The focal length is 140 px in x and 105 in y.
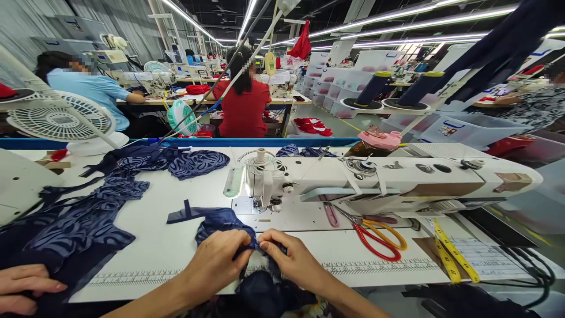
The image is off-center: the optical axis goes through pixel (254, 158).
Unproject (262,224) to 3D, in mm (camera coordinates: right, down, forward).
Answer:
(21, 222, 354)

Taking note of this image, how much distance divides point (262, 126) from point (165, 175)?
863 millimetres

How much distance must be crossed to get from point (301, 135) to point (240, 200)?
152.6cm

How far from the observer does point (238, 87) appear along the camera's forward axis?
2.729 ft

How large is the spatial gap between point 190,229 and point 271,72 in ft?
1.821

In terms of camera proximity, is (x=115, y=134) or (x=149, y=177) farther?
(x=115, y=134)

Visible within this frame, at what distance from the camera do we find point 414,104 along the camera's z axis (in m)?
0.424

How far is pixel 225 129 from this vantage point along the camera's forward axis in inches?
42.14

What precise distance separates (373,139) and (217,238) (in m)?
0.546

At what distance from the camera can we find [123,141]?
1.979ft

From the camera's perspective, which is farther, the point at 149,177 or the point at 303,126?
the point at 303,126

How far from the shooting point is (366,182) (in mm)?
234

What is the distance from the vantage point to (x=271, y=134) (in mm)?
2135

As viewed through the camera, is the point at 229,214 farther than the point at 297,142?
No

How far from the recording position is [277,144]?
735mm

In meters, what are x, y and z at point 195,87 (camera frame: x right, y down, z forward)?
(-0.535, -0.854, 1.266)

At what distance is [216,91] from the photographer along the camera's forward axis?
913mm

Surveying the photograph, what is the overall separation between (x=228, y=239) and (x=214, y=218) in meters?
0.107

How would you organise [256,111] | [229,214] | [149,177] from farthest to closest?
[256,111] > [149,177] > [229,214]

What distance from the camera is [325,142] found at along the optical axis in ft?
2.527

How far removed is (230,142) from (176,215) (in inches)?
18.63

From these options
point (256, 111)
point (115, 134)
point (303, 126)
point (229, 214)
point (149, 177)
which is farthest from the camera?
point (303, 126)

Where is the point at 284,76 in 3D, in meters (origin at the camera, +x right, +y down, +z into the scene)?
(0.263, -0.944, 1.204)
